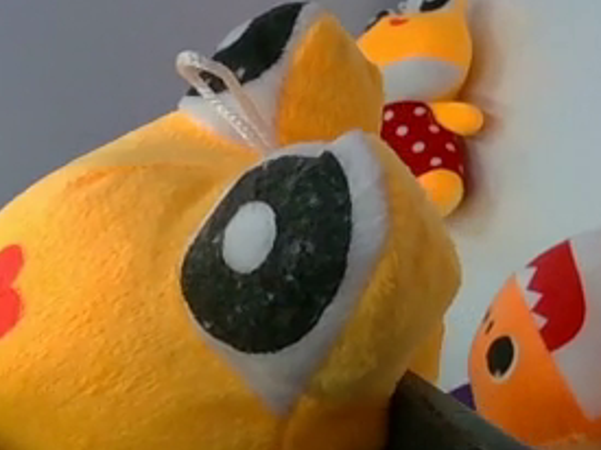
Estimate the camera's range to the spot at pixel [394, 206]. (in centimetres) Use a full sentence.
The estimated depth of the spot at pixel [394, 206] from the camera is 12.7 cm.
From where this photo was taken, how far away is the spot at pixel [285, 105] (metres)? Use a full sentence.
The distance between the lens and the spot at pixel [285, 105] is 0.166 m.
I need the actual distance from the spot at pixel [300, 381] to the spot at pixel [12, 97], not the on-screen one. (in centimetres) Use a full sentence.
The actual distance between the spot at pixel [300, 381] and the spot at pixel [12, 97] is close to 72.9 cm.
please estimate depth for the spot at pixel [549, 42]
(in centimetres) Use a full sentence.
The distance between the lens and the spot at pixel [549, 42] is 63.1 cm.
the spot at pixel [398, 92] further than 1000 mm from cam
No.
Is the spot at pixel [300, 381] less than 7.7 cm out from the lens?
No.
